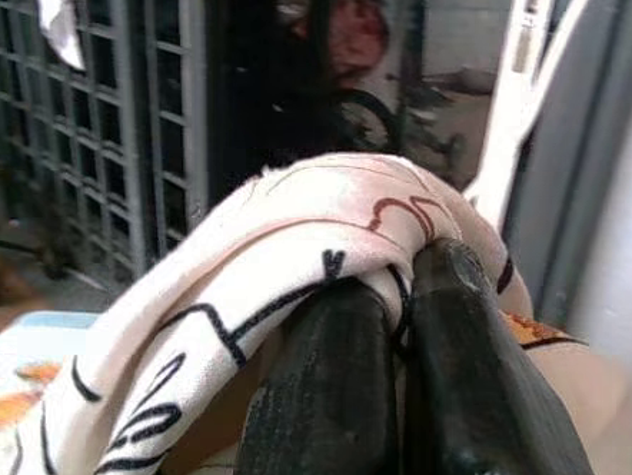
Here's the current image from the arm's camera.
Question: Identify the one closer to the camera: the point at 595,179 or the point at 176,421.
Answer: the point at 176,421

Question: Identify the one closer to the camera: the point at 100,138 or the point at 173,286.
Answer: the point at 173,286

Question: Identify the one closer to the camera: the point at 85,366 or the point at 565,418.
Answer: the point at 565,418

